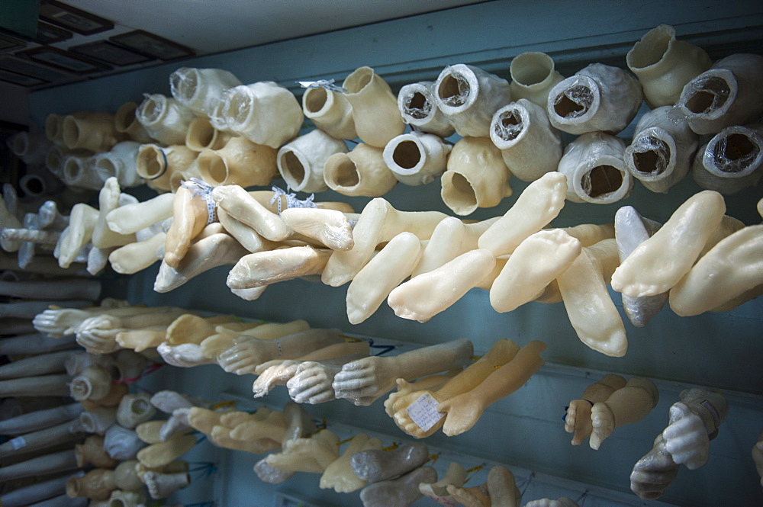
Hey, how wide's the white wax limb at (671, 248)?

about 8 centimetres

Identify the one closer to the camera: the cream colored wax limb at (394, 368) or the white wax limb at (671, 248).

the white wax limb

